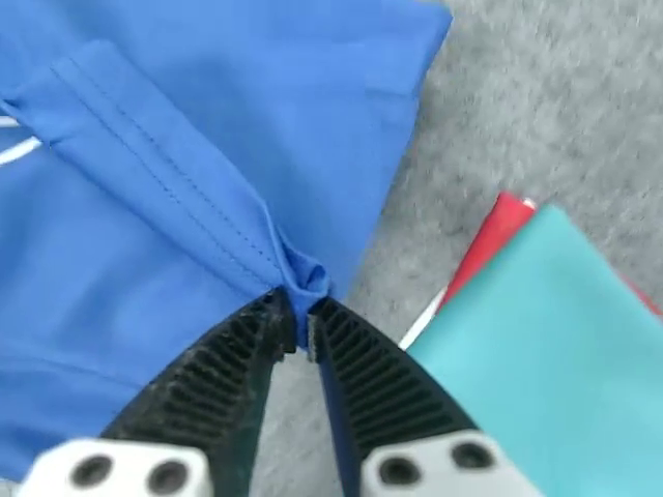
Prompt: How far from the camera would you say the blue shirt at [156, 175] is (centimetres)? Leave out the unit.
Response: 15.9

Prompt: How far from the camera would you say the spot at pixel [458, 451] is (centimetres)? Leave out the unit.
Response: 7.7

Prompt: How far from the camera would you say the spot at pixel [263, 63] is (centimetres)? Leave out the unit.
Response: 18.0

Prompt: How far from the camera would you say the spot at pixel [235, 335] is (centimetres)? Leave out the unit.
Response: 11.1

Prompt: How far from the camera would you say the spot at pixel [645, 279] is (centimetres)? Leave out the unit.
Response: 25.0

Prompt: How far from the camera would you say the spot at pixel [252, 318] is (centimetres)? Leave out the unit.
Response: 11.9

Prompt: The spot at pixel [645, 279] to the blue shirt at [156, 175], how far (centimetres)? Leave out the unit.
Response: 24.8

